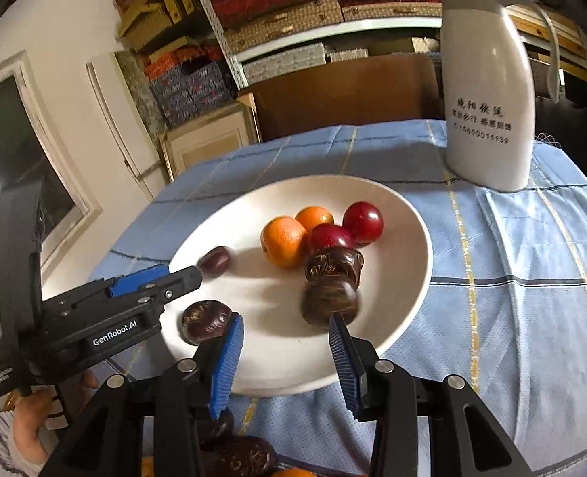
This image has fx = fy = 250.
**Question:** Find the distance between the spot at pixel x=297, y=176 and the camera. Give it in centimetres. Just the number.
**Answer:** 41

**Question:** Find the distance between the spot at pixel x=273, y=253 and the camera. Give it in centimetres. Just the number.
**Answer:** 22

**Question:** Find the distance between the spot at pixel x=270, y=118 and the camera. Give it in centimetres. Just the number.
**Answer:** 108

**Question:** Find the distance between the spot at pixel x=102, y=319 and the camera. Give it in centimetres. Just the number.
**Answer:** 9

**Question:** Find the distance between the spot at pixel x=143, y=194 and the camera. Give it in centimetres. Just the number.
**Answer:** 126

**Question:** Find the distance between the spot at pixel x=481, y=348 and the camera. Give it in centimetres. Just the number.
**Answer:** 13

